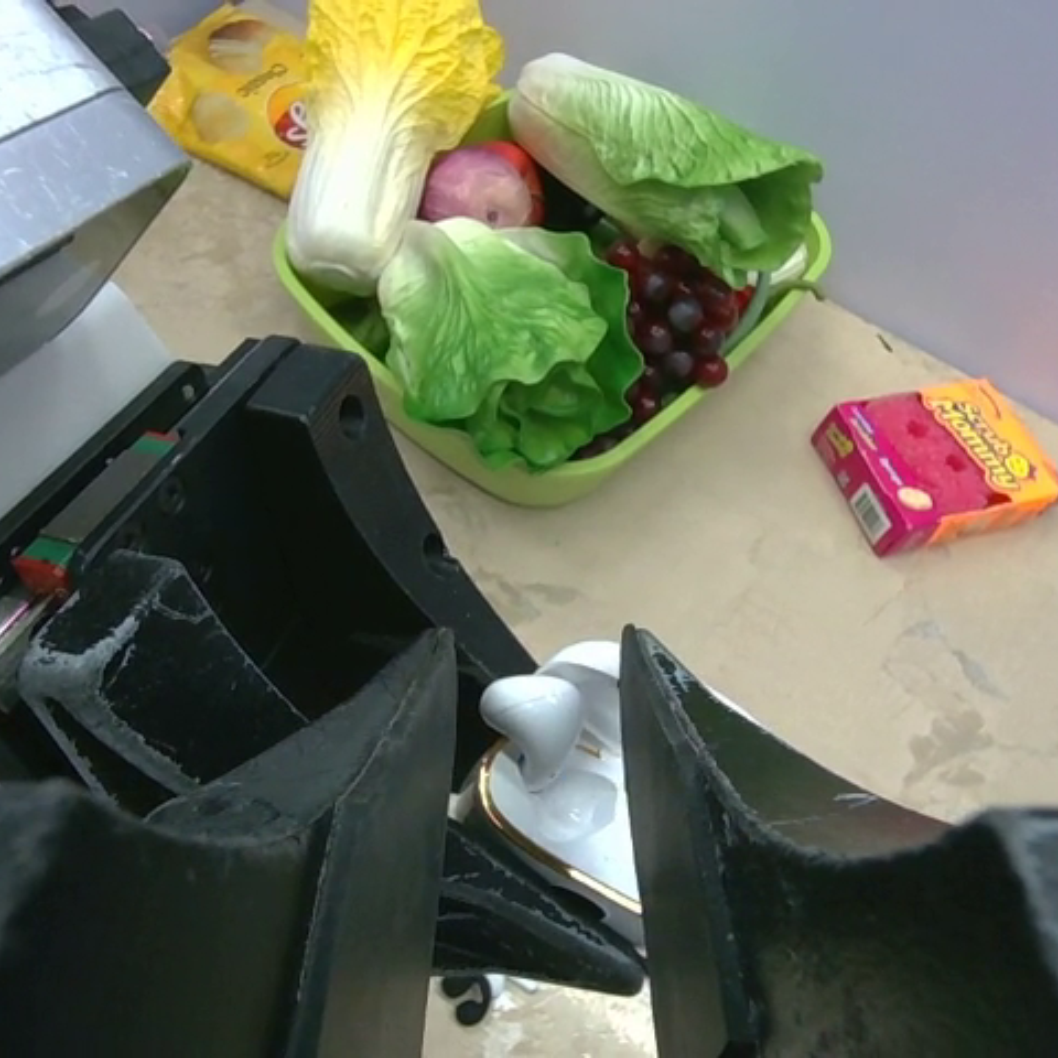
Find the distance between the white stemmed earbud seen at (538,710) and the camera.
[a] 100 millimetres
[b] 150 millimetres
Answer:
[b]
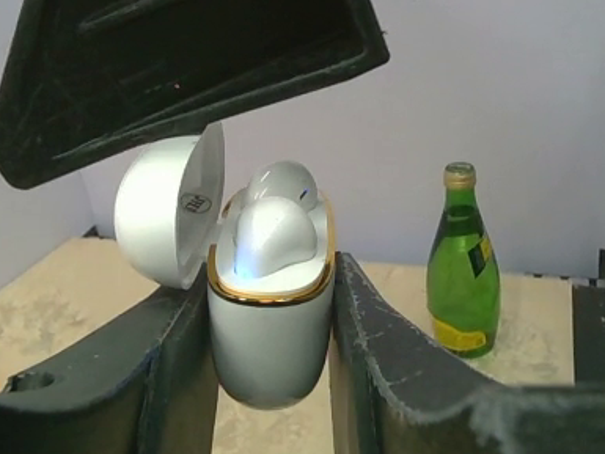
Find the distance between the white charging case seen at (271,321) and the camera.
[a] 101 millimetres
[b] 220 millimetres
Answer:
[a]
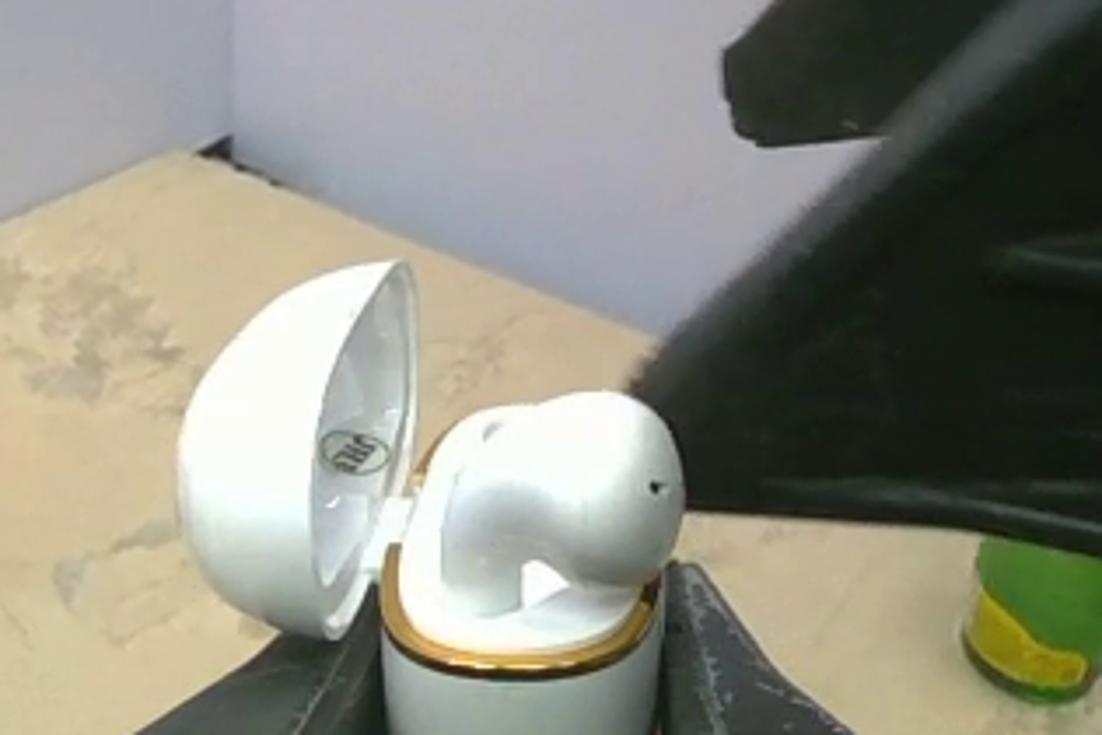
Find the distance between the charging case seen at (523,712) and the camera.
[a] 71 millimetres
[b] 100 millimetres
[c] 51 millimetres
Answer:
[b]
